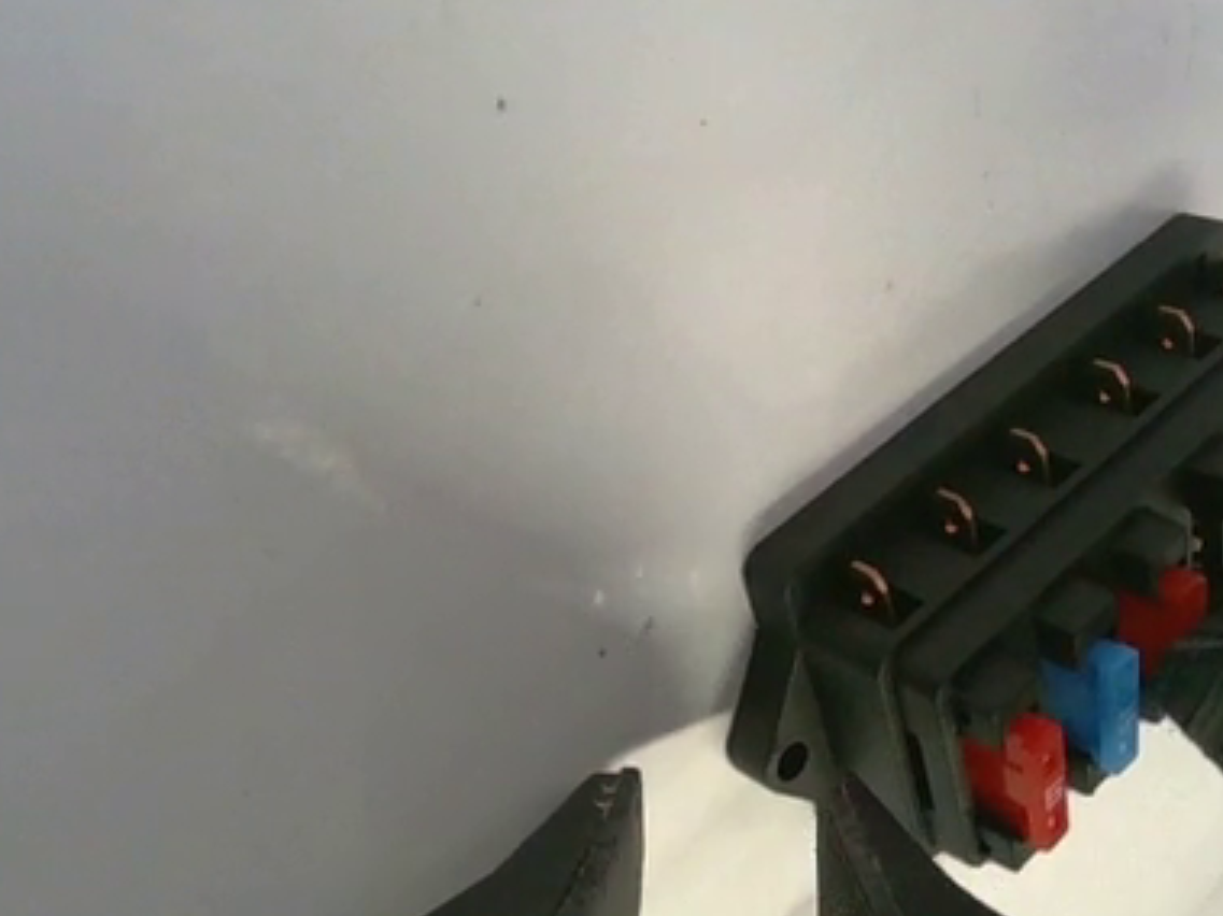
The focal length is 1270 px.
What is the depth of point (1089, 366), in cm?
15.6
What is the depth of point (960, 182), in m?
0.141
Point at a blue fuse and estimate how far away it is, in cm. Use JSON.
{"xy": [1095, 695], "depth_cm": 13.6}
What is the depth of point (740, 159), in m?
0.118
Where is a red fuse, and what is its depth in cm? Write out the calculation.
Location: (1024, 775)
Edges: (969, 780), (1066, 780)
Span in pixels = 1066 - 969 = 97 px
Actual span: about 1.0 cm
Distance from the camera = focal length * actual span / span in pixels = 1270 * 1.0 / 97 = 13.1 cm
